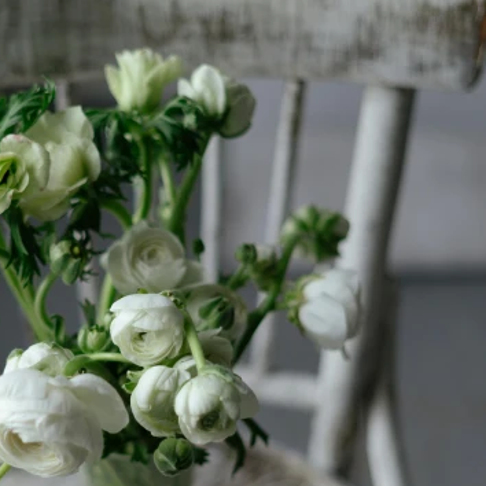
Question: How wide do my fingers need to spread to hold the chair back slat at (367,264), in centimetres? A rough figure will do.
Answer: 3

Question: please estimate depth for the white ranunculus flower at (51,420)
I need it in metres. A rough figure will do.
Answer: 0.90

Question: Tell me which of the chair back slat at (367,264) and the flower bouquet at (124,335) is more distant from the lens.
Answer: chair back slat

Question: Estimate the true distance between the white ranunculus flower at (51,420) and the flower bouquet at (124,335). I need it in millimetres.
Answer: 61

